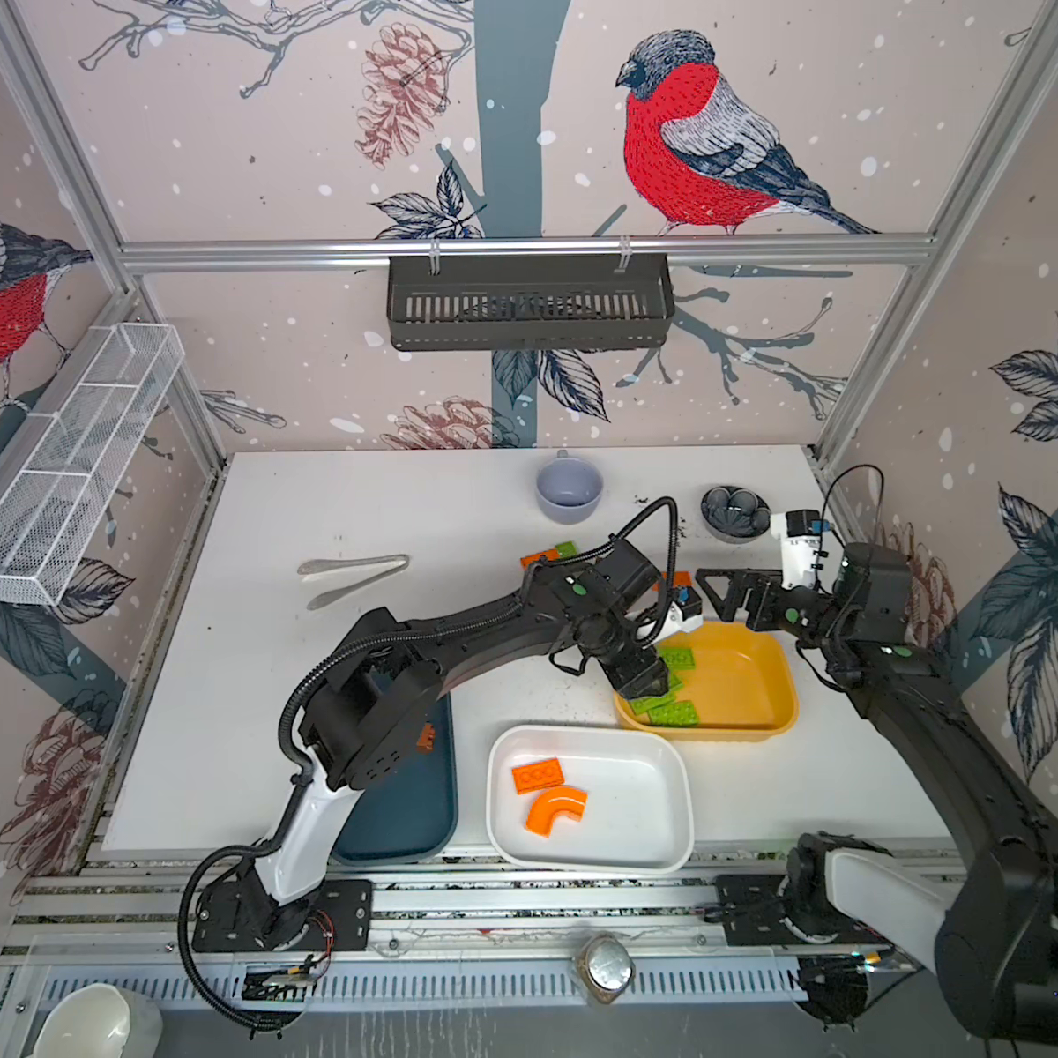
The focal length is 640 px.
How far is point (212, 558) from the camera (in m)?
1.109
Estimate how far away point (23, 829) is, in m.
0.774
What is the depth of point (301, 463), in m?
1.236
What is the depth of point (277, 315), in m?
1.073
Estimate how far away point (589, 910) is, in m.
0.762
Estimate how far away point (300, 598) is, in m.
1.041
